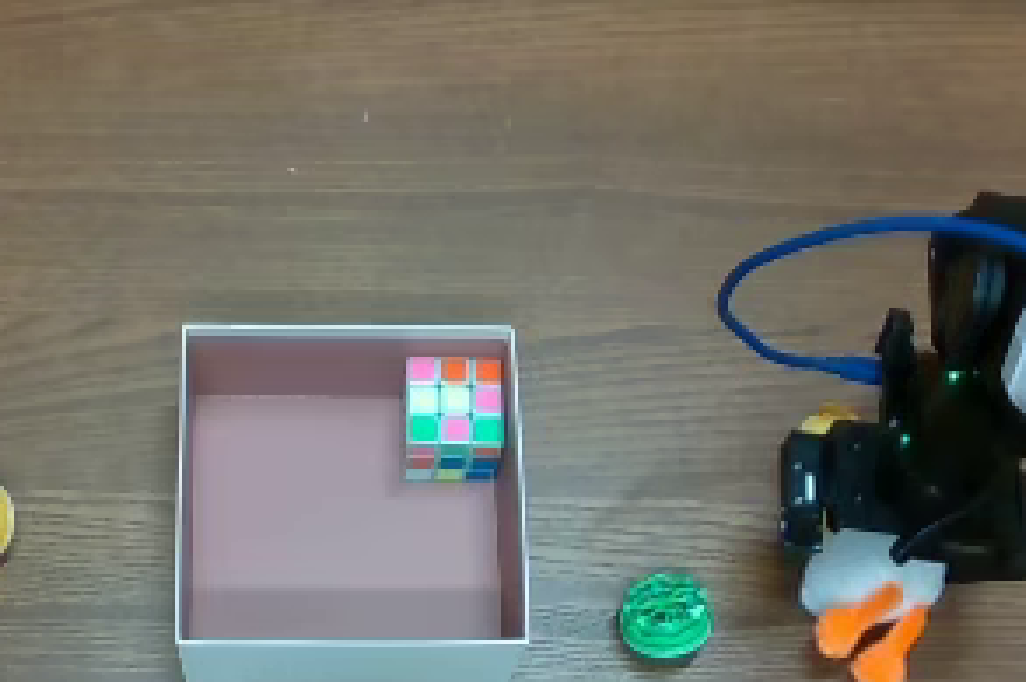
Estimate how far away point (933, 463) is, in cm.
79.3
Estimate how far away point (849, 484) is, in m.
0.843
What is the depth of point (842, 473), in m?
0.846
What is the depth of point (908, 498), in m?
0.823
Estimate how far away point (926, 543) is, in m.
0.843
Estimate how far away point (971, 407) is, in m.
0.751
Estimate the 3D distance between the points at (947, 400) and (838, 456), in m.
0.091
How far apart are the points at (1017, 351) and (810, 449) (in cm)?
20.3
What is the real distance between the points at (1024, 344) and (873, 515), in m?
0.179
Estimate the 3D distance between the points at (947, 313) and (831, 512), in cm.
14.7
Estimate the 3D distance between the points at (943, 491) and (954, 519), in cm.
2.9
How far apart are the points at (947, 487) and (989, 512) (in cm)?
5.7
